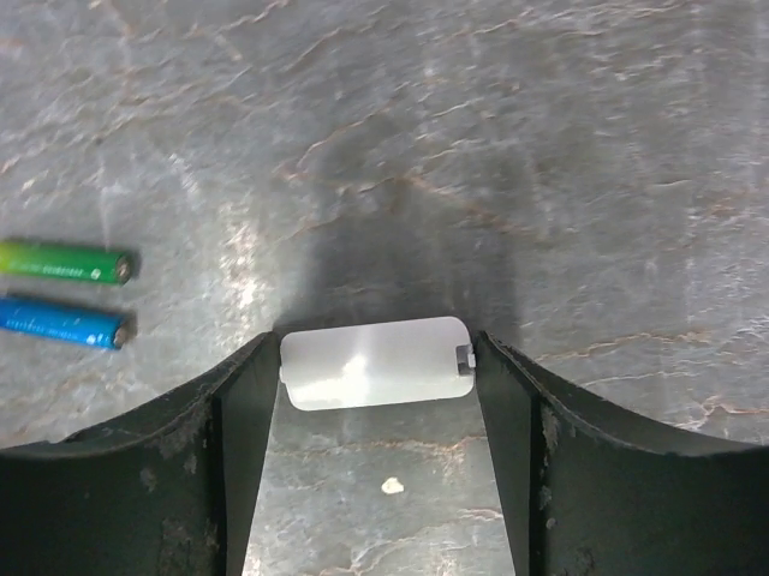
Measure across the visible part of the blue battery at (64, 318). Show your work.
True span ≈ 1.0 cm
Opposite edges: (61, 338), (66, 306)
Span in the image = √((66 − 61)² + (338 − 306)²) = 32 px
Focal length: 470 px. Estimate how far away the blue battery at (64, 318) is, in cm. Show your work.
Distance from the camera = focal length × true span ÷ span in the image = 470 × 1.0 ÷ 32 = 14.7 cm
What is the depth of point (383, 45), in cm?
13.7
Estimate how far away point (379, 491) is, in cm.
16.2
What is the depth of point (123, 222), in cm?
14.8
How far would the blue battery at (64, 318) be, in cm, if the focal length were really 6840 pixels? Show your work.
Distance from the camera = focal length × true span ÷ span in the image = 6840 × 1.0 ÷ 32 = 213.8 cm
